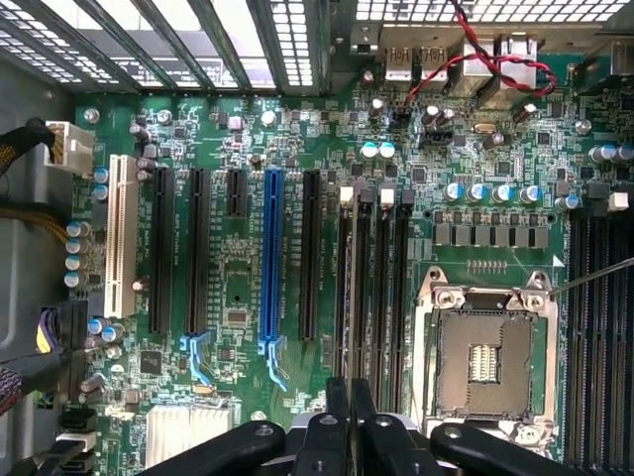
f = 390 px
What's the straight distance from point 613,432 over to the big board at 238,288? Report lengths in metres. approximately 0.216 metres
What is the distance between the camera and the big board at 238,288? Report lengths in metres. approximately 0.217 metres
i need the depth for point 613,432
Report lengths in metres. approximately 0.206 metres
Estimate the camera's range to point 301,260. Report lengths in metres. approximately 0.211 metres
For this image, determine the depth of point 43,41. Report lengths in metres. approximately 0.164 metres
